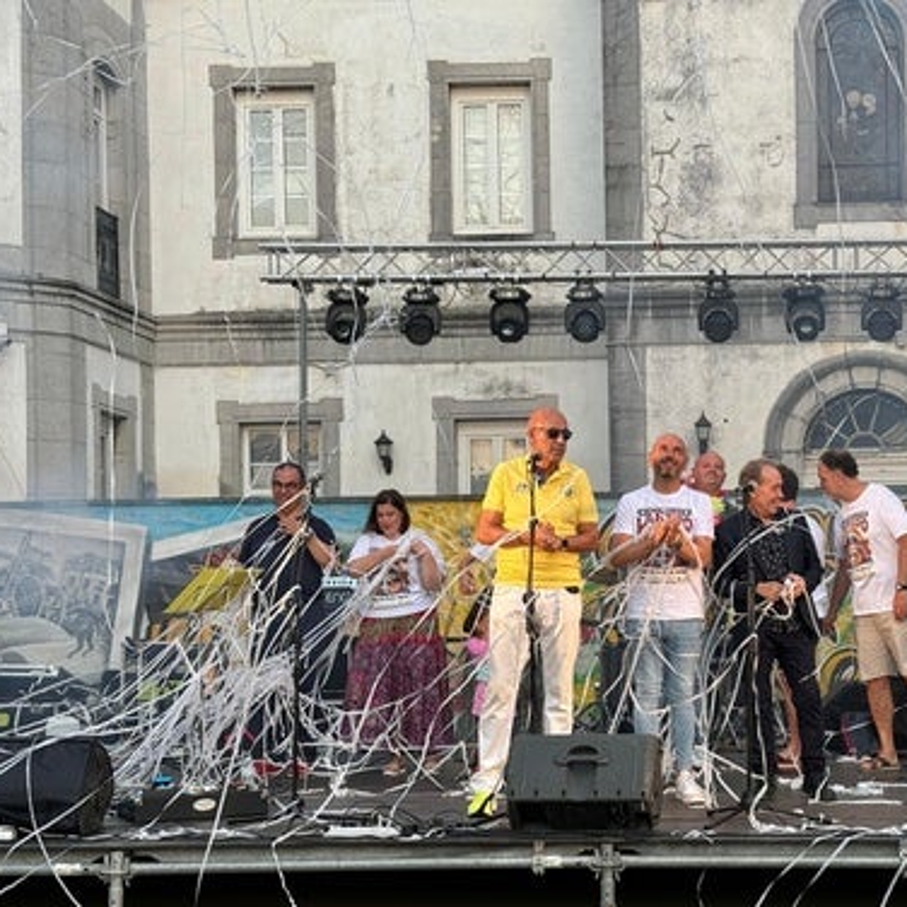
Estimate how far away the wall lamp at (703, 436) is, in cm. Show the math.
Endpoints: (702, 413), (702, 454)
Real size ≈ 36.7 cm
Size in pixels = 454 - 413 = 41 px
Focal length ≈ 1790 px
Depth = focal length * real size / size in pixels = 1790 * 36.7 / 41 = 1602.3 cm
